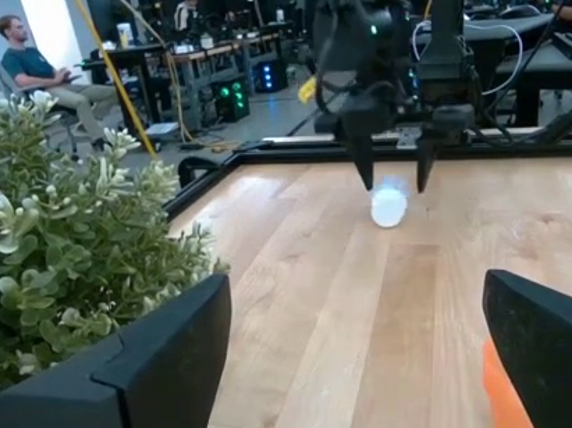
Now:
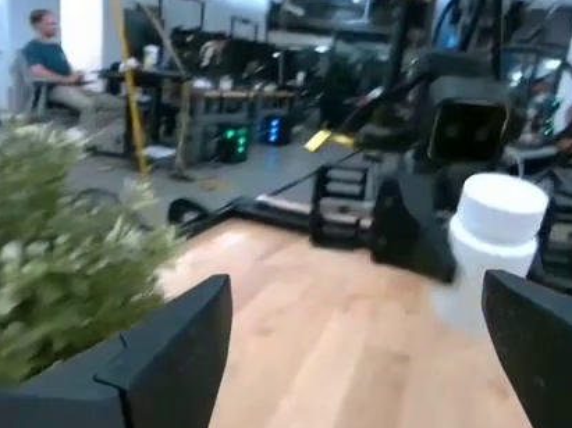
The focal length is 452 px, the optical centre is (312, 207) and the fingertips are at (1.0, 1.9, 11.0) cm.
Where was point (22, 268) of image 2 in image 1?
[16, 211]
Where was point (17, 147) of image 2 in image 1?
out of view
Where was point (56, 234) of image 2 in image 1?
[45, 184]
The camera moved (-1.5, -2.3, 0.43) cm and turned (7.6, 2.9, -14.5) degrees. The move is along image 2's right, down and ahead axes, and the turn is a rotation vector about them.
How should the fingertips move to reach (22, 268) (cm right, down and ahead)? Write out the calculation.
In image 1: (16, 211)
Lens distortion: small
Corrected for the turn = (16, 211) rotated by (-7.6, -2.9, 14.5) degrees = (-16, 192)
Disparity in y = 192 - 268 = -76 px
Pixels from centre = 192 - 207 = -15 px
Depth = (focal length * move down - pixels from centre * move ahead) / disparity = (452 * (-2.3) - (-15) * 0.43) / (-76) = (-1039.6 - (-6.45)) / (-76) = -1033.15 / (-76) = 13.6 cm
Right of the camera = (x - centre x) * depth / focal length = (22 - 312) * 13.6 / 452 = -8.7 cm
Down from the camera = (y - centre y) * depth / focal length = (268 - 207) * 13.6 / 452 = 1.8 cm
Offset = (right, down, depth) - fingertips = (-8.7, 1.8, 13.6) - (1.0, 1.9, 11.0) = (-9.7, -0.1, 2.6) cm
Between the fingers? no
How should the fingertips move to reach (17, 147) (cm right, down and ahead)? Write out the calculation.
In image 1: out of view, so can't triangulate
Depth by eye ~ 19.5 cm
Right of the camera ~ -12.9 cm
Down from the camera ~ -2.6 cm
Offset = (right, down, depth) - fingertips = (-12.9, -2.6, 19.5) - (1.0, 1.9, 11.0) = (-13.9, -4.5, 8.5) cm
Between the fingers? no
